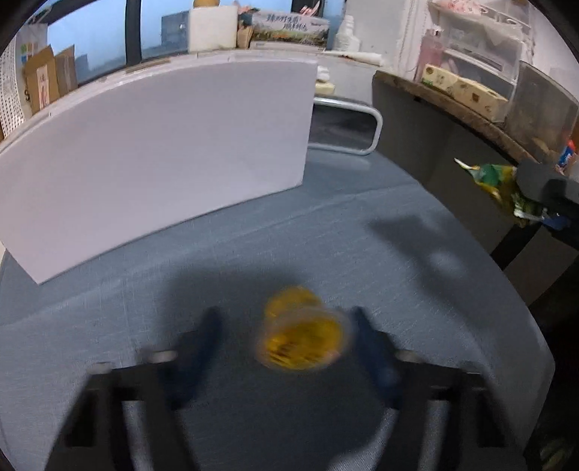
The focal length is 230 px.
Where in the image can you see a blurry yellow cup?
(302, 335)

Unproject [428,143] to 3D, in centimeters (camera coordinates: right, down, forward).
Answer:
(62.5, -42.3, 84.2)

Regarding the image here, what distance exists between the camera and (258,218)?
185 mm

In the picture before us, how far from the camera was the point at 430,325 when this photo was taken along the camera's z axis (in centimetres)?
13.1

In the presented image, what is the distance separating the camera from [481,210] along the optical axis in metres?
0.828

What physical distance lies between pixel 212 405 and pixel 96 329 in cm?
9.3

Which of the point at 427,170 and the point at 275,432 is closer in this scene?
the point at 275,432

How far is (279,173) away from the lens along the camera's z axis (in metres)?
0.196

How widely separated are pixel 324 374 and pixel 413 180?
0.849 feet

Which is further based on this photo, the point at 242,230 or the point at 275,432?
the point at 242,230

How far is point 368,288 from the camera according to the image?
14.9 centimetres

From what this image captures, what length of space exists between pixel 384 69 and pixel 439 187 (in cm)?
74.6

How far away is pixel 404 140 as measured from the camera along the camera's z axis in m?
0.752

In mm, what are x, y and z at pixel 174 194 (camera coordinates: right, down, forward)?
(-85, -31, 153)

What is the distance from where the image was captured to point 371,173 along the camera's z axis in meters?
0.257

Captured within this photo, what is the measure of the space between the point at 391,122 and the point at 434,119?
0.299 meters

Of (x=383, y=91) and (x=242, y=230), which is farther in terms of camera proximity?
(x=383, y=91)

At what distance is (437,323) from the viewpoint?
132 millimetres
